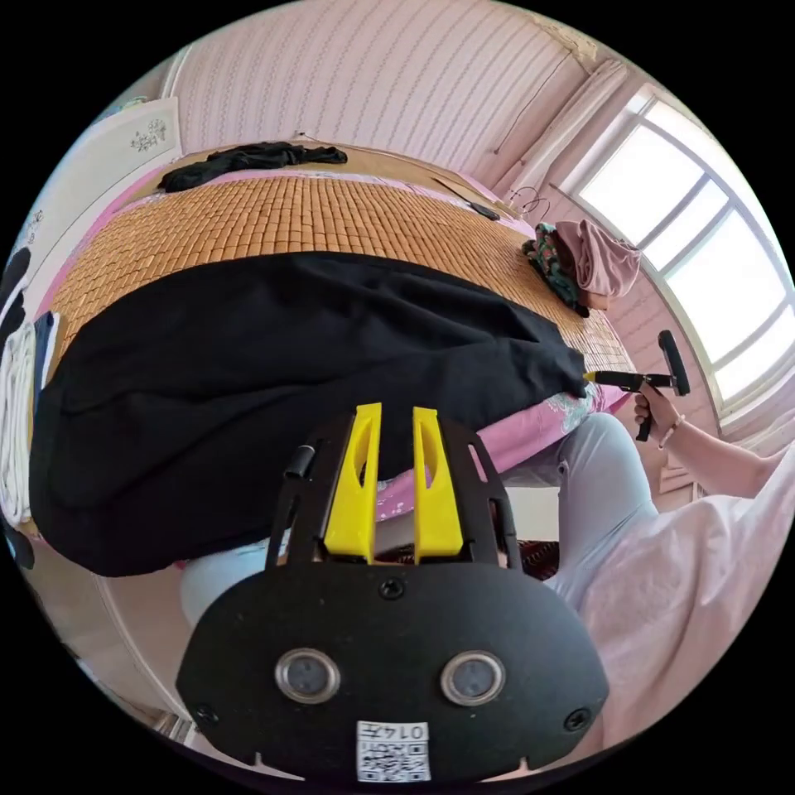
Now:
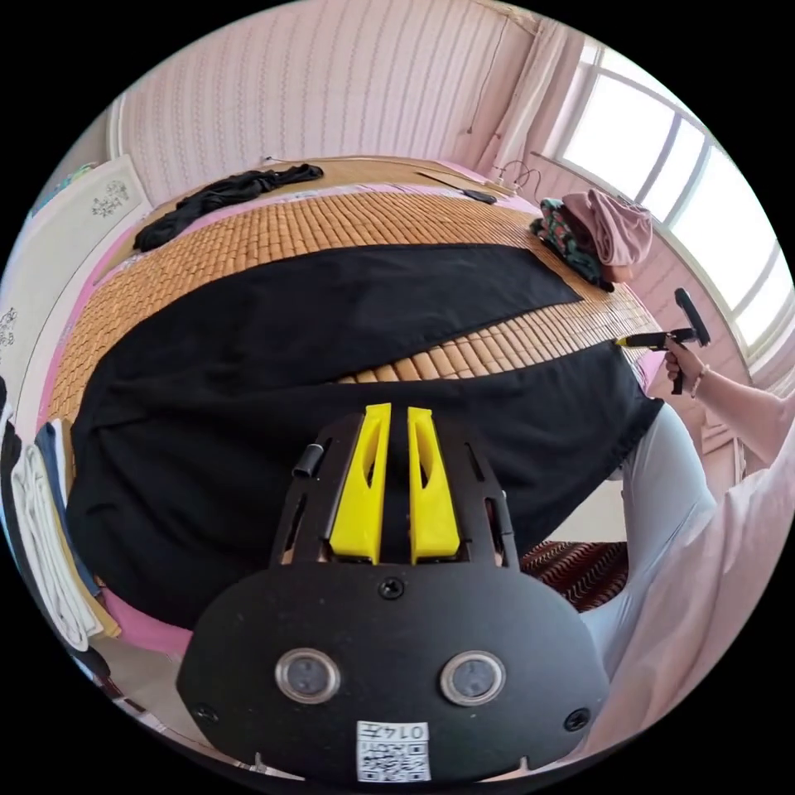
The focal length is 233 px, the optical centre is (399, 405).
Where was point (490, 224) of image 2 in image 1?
[484, 236]
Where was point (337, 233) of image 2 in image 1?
[342, 212]
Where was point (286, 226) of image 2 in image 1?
[300, 196]
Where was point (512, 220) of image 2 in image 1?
[507, 237]
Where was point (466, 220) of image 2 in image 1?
[462, 227]
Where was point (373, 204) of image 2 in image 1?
[382, 196]
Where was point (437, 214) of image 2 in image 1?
[437, 216]
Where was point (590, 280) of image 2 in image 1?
[566, 302]
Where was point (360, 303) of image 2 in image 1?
[343, 266]
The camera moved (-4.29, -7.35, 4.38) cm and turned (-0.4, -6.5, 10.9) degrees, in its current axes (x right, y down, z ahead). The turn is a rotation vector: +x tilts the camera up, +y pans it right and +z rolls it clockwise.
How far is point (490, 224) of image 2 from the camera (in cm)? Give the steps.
In image 1: (484, 236)
Lens distortion: too large to triangulate
Depth ~ 60.3 cm
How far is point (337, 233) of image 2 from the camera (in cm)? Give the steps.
In image 1: (342, 212)
Lens distortion: too large to triangulate
Depth ~ 43.1 cm
